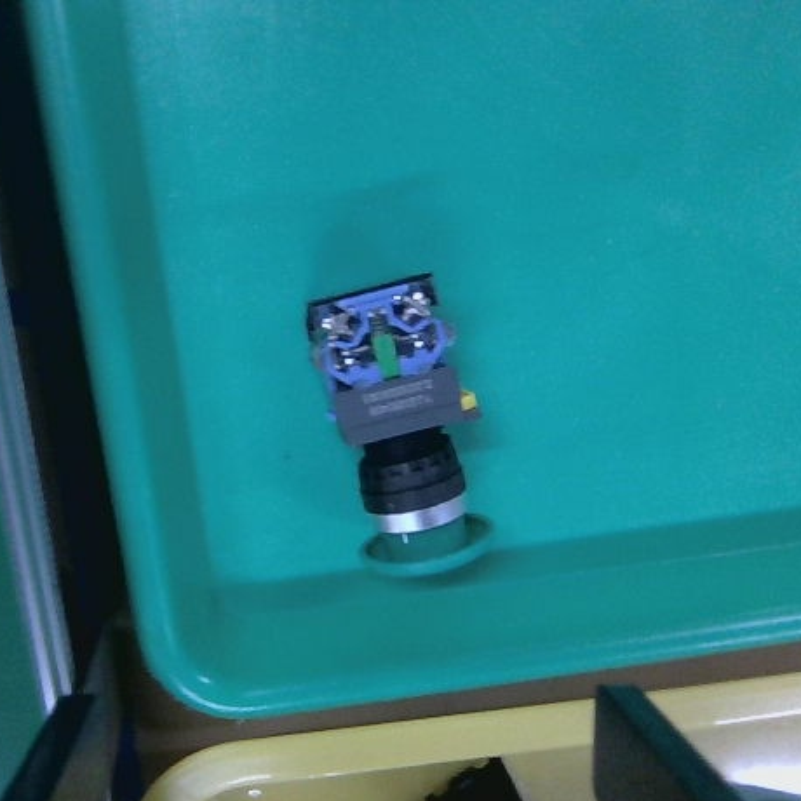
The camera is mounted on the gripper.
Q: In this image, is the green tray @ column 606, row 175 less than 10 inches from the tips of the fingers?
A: Yes
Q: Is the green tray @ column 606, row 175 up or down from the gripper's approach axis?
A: Up
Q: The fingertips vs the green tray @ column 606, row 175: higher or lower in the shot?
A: Lower
